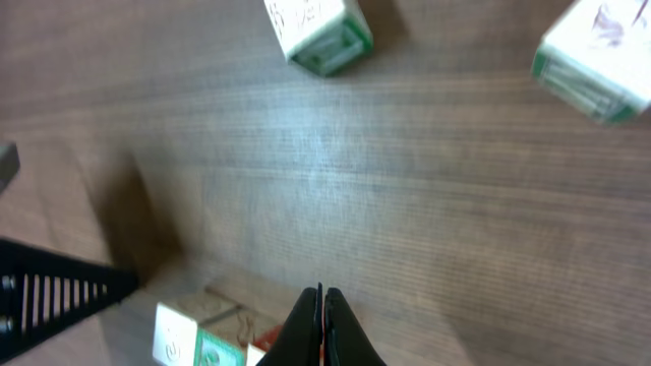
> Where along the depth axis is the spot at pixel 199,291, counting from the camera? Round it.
20 cm
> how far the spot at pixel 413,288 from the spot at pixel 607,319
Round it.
6 cm
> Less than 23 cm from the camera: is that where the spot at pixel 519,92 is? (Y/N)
Y
